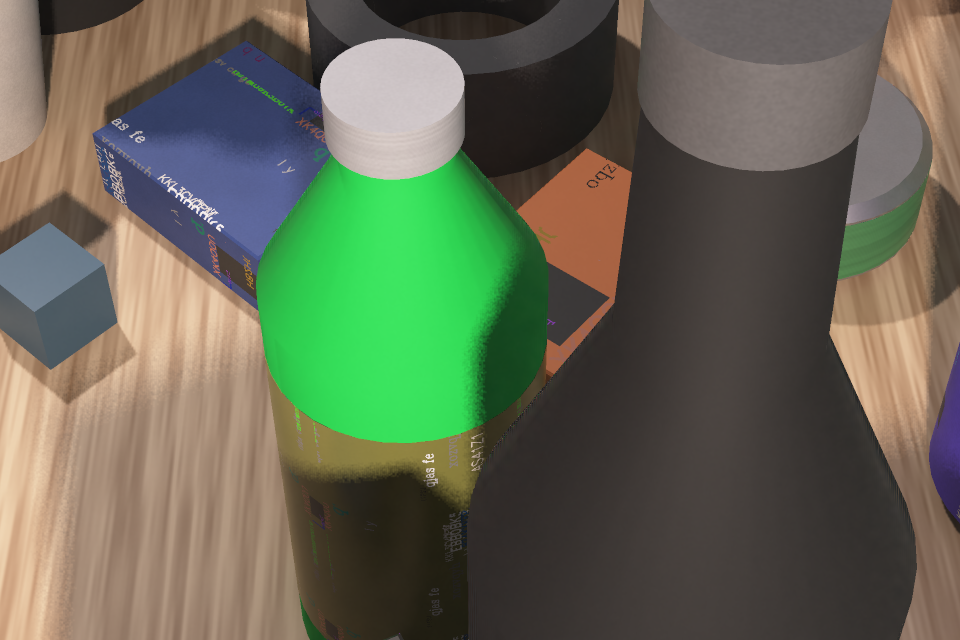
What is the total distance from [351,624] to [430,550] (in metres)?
0.045

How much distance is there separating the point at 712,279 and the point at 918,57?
467 mm

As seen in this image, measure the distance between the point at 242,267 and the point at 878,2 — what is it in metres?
0.384

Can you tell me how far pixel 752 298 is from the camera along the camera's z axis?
0.239 meters

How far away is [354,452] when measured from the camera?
0.414 metres

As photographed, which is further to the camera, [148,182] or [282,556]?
[148,182]

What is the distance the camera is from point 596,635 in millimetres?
278

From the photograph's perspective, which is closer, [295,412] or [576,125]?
[295,412]

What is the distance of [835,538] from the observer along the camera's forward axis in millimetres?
273

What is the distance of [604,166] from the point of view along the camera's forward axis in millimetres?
595

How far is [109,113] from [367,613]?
0.872 ft

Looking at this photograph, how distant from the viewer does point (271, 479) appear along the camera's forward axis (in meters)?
0.544

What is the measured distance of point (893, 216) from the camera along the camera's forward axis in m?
0.581

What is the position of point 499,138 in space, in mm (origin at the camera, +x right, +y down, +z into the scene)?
(7, -63, 619)

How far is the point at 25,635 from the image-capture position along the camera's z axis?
0.508m

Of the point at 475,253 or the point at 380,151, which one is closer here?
the point at 380,151

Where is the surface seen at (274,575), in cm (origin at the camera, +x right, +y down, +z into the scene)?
(-6.0, 7.4, 52.1)
